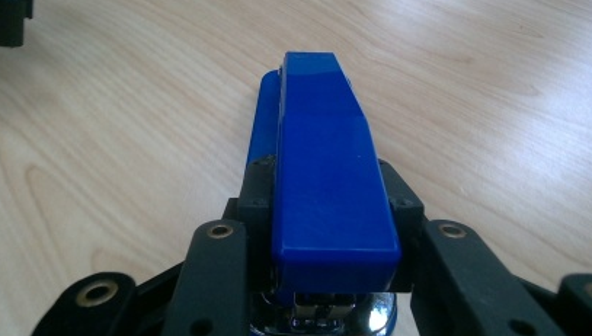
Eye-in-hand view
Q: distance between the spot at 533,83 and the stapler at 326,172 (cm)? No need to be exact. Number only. 18
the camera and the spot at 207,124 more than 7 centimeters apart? Yes.
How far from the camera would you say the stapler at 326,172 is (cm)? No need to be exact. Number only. 8
